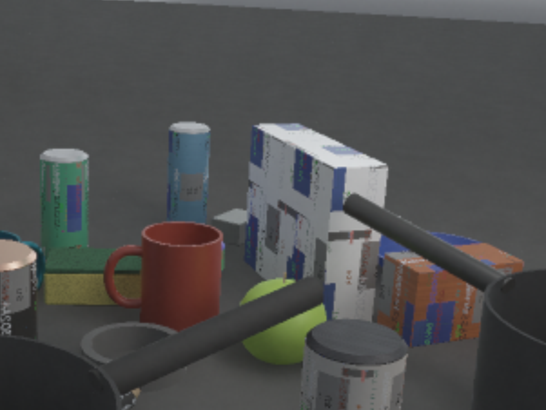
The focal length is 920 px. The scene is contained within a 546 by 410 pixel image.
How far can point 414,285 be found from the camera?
2.871 feet

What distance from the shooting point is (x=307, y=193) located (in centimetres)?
92.6

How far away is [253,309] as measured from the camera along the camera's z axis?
602 mm

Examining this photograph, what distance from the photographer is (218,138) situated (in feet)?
5.80

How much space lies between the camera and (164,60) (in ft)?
9.33

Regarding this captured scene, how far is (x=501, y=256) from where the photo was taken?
929mm

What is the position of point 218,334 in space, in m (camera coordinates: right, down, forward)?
(-0.035, 0.083, 0.584)

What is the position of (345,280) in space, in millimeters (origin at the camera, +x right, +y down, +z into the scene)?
(71, 74, 910)

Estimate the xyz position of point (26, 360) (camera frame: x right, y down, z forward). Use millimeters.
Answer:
(-159, 100, 579)

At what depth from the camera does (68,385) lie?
569mm

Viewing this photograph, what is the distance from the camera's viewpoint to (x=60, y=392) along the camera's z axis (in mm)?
574

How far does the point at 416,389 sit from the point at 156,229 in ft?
0.96

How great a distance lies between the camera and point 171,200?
1.19m
